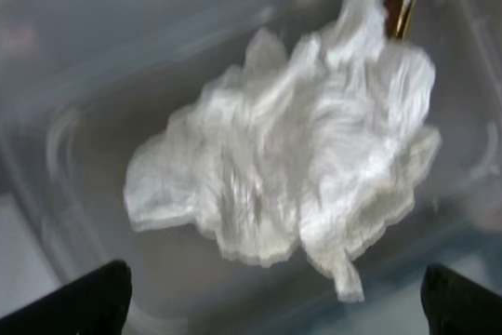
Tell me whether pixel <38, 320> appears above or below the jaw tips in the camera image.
Below.
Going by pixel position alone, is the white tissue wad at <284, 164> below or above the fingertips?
Above.
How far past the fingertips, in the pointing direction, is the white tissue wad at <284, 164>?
Approx. 73 mm.
